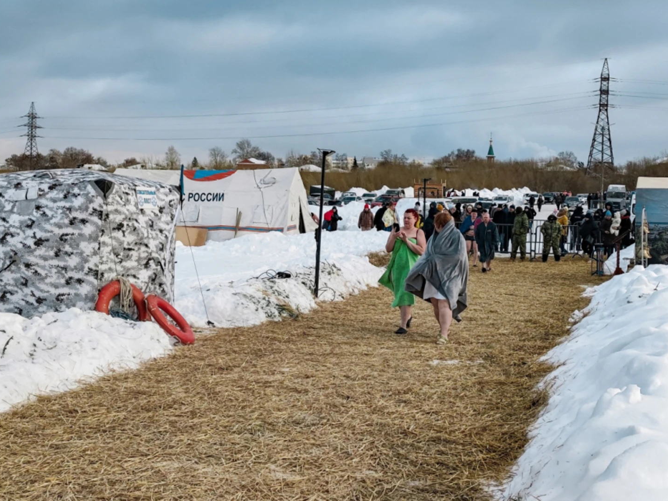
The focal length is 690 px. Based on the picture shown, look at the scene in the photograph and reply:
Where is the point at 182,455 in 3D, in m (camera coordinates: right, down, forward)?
(-0.95, 1.28, 4.26)

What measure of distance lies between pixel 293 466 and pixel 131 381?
245cm

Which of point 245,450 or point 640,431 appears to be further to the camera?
point 245,450

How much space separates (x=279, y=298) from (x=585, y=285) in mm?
8107

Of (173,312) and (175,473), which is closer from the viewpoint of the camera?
(175,473)

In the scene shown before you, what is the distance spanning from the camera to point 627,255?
19779mm

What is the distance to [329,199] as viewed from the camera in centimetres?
4522

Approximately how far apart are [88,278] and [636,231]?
13.8 metres

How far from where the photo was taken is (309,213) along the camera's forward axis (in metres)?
26.3

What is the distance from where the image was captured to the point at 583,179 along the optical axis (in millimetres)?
74483

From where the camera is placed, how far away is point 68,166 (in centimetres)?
5509

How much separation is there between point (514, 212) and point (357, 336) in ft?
55.5

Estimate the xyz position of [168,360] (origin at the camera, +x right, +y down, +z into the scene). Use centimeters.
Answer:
(-167, 110, 686)

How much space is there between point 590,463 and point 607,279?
13.9 m

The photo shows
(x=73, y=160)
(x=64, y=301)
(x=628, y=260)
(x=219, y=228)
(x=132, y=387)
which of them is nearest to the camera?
(x=132, y=387)

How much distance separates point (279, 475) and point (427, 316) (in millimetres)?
6418

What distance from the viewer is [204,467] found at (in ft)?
13.3

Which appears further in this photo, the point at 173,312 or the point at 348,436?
the point at 173,312

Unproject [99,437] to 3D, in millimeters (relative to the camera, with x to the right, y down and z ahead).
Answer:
(-1573, 1252, 4571)

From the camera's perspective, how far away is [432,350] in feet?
25.1

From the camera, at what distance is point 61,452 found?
4.28 metres

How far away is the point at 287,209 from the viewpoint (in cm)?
2414

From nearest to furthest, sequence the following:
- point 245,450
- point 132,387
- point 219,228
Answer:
1. point 245,450
2. point 132,387
3. point 219,228
